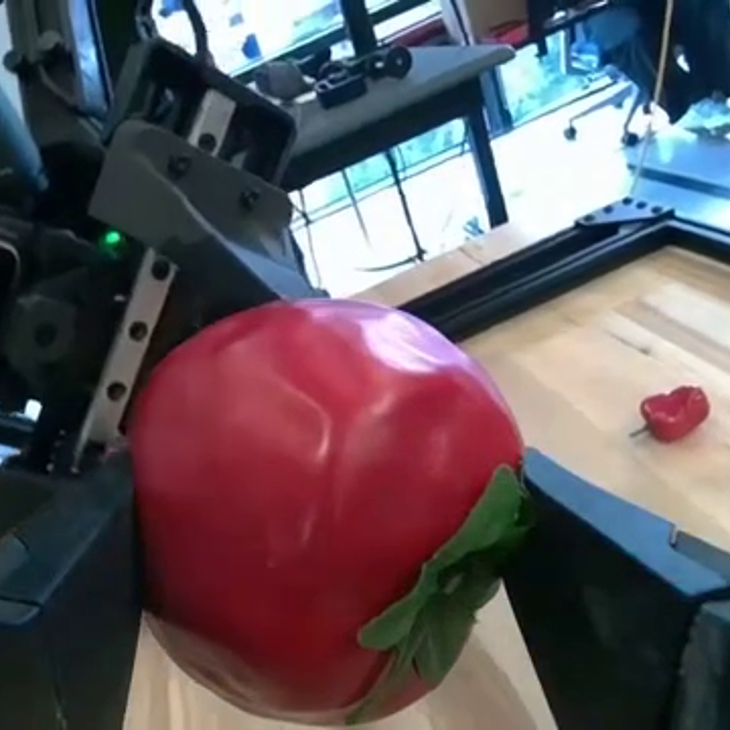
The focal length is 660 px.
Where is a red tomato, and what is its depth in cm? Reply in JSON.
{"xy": [325, 436], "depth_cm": 8.5}
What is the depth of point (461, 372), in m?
0.098
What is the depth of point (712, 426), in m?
0.391
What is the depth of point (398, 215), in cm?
289.5
